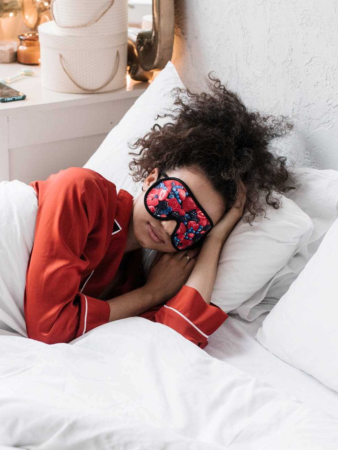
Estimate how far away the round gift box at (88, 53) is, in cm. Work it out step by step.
Edges: (40, 57), (126, 57)
True size ≈ 25.2 cm
Apparent size = 126 - 40 = 86 px
Focal length ≈ 620 px
Depth = focal length · true size / apparent size = 620 · 25.2 / 86 = 181.7 cm
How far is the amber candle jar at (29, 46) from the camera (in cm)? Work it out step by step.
Edges: (28, 32), (28, 65)
True size ≈ 11.3 cm
Apparent size = 65 - 32 = 33 px
Depth = focal length · true size / apparent size = 620 · 11.3 / 33 = 212.3 cm
